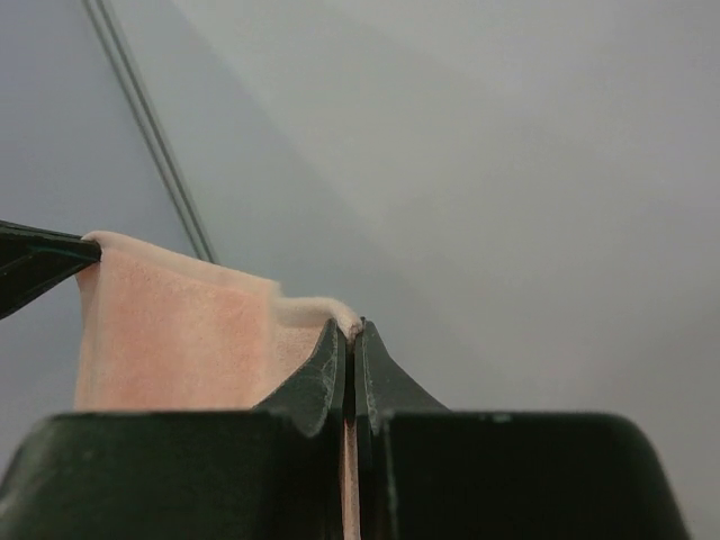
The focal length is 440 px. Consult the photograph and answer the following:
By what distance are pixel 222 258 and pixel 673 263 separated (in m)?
0.753

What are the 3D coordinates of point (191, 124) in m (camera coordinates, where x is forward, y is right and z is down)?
(0.722, -0.274, -0.242)

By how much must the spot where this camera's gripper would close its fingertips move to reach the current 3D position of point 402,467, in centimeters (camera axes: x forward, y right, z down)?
(-11.6, 0.5, -0.6)

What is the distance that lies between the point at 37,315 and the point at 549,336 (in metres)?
0.768

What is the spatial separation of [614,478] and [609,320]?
494mm

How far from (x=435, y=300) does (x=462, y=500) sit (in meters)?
0.574

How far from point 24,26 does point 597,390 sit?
909 millimetres

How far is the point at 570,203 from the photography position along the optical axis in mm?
420

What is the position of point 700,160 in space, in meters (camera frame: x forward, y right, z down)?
(0.342, 0.269, -0.087)

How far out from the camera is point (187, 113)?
714 millimetres

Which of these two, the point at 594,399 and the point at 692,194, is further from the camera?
the point at 594,399

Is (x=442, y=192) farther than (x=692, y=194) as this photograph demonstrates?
Yes

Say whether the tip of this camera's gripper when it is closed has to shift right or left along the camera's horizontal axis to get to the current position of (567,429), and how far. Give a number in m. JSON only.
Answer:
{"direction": "right", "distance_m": 0.018}

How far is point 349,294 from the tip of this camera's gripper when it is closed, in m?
0.554

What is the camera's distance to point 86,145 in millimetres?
715

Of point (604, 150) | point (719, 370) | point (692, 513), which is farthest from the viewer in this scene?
point (692, 513)

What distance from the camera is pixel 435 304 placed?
599 mm

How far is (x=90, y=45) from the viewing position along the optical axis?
690mm

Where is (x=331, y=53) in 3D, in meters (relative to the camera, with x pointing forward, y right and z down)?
(0.493, -0.030, -0.245)

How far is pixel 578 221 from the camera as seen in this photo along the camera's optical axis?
0.424 m

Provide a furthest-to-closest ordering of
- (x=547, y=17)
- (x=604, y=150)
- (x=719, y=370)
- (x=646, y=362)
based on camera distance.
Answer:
(x=646, y=362), (x=719, y=370), (x=604, y=150), (x=547, y=17)

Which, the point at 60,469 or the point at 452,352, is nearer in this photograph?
the point at 60,469

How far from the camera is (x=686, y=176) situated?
35.3 cm

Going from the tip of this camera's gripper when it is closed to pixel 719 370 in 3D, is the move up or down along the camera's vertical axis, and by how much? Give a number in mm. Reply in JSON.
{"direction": "down", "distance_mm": 75}

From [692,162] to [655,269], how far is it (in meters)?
0.104

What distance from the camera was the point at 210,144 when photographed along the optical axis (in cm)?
71.8

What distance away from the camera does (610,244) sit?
1.371 ft
